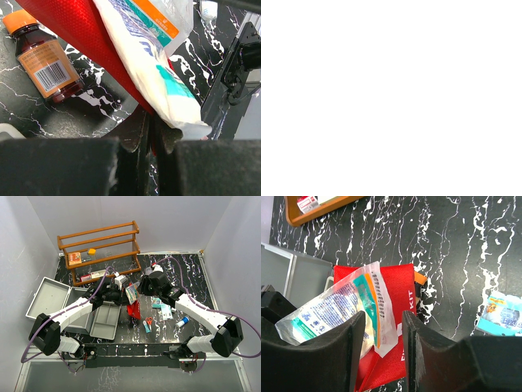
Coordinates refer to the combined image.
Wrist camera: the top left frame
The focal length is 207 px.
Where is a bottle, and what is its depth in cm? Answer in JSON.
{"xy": [46, 64], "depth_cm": 20.4}
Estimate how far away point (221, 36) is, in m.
0.451
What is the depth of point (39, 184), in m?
0.029
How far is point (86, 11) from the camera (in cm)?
9.0
